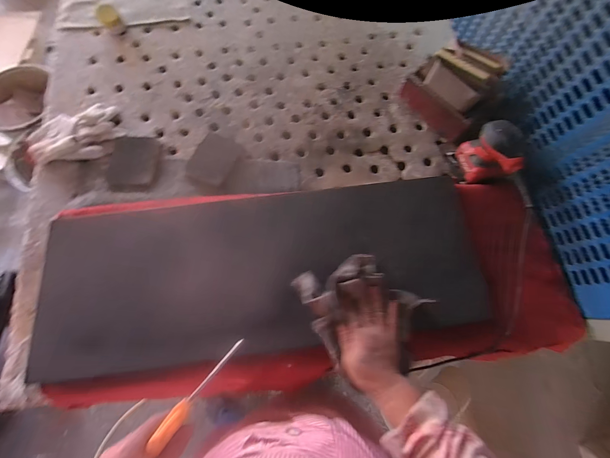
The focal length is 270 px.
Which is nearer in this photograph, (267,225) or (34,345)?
(34,345)

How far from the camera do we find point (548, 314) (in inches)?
19.60

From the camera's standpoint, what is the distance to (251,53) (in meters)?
0.73

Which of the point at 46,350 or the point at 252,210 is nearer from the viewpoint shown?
the point at 46,350

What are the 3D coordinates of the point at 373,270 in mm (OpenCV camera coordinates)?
(128, 78, 497)

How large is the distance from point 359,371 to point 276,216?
18.35 inches

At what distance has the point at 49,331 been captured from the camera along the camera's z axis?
1.573 feet

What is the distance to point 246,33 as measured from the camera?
2.477 ft

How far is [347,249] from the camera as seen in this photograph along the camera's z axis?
711 mm

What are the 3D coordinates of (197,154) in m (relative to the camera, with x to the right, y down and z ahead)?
(-0.259, -0.180, 0.644)

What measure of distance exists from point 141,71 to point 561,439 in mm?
2026

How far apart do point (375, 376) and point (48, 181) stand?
31.83 inches

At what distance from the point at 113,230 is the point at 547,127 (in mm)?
920

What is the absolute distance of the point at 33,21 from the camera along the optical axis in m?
1.49

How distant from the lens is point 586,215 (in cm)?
49.6

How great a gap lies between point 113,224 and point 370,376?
577 mm

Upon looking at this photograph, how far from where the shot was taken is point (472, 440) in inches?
13.60

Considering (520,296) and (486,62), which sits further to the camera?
(486,62)

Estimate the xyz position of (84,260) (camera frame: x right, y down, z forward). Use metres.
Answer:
(-0.435, 0.063, 0.526)

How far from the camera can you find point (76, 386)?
19.77 inches

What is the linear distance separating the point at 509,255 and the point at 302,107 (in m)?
0.57
